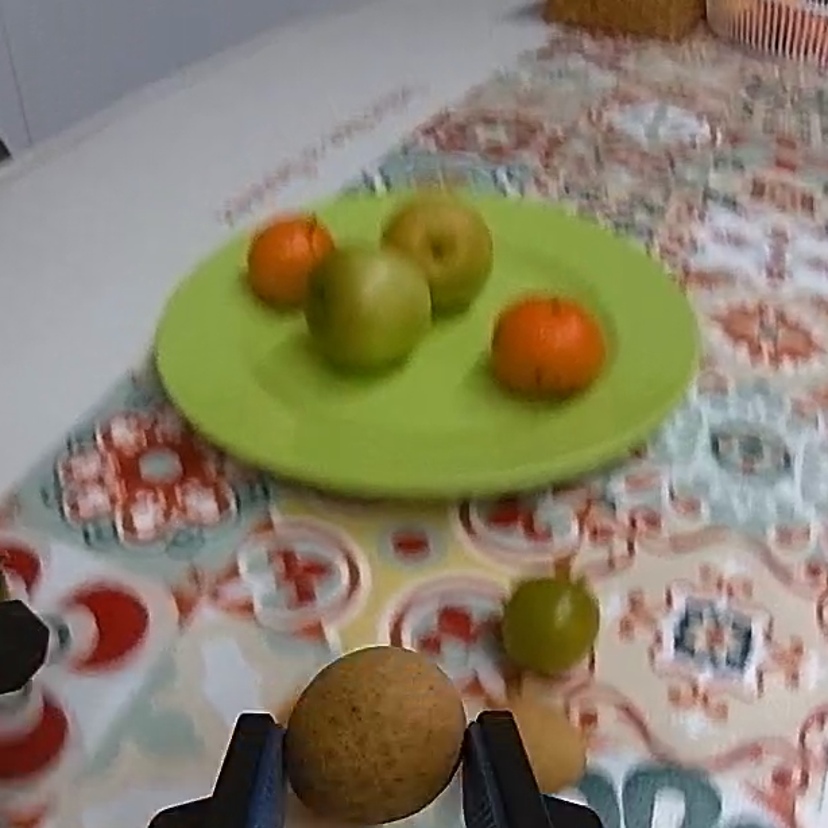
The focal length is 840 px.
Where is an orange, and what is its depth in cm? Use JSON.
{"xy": [552, 348], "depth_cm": 28.7}
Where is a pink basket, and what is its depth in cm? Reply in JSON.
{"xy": [777, 14], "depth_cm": 69.8}
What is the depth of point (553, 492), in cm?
28.1
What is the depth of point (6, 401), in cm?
33.7
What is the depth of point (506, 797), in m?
0.098
